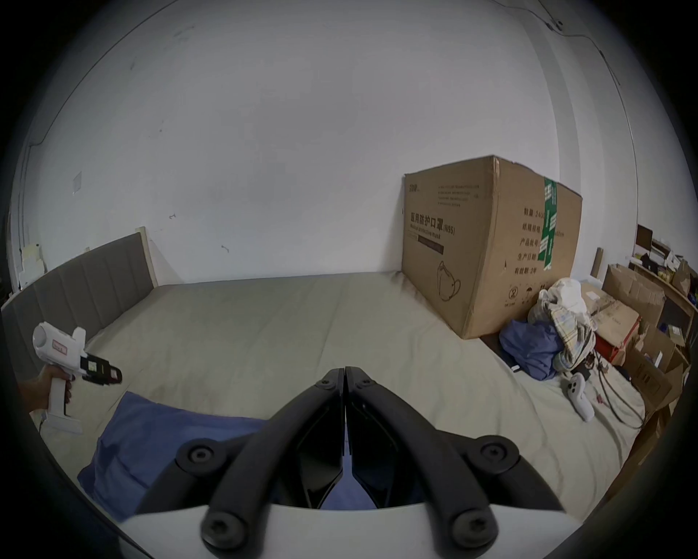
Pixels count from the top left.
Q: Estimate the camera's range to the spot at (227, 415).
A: I'd say 0.302m.
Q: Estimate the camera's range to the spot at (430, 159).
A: I'd say 0.885m.
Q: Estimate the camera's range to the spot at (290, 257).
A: I'd say 1.011m.
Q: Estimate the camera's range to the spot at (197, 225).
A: I'd say 0.884m.
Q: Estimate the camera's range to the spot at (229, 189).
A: I'd say 0.846m.
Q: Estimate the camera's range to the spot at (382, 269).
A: I'd say 1.094m.
